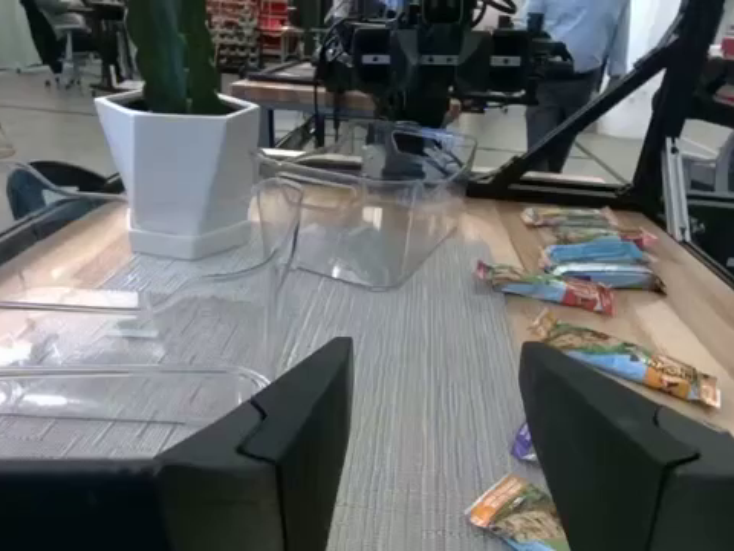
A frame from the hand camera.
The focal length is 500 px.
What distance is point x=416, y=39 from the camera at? 20.4 in
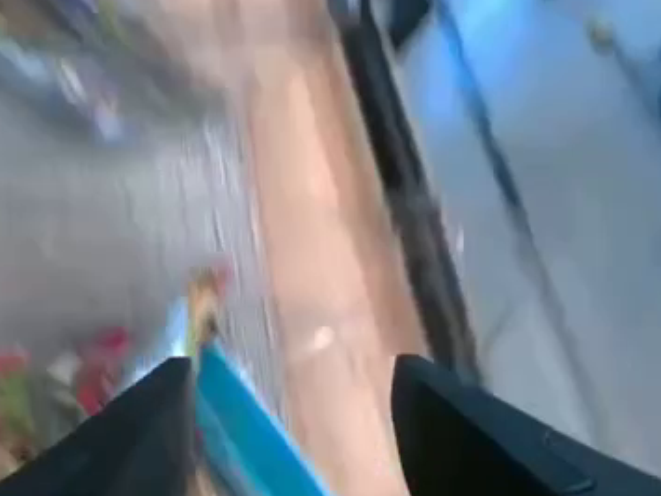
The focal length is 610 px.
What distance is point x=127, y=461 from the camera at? 2.5 in
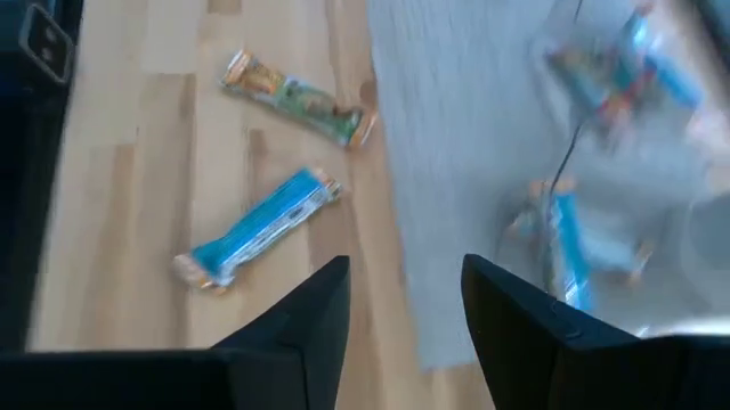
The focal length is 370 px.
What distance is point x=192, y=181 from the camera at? 11.7 in
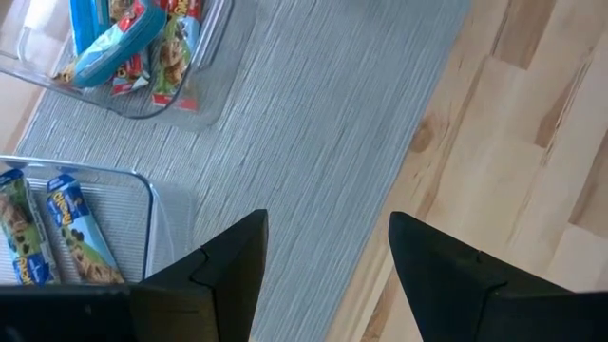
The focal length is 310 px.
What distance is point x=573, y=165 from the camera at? 11.5 in
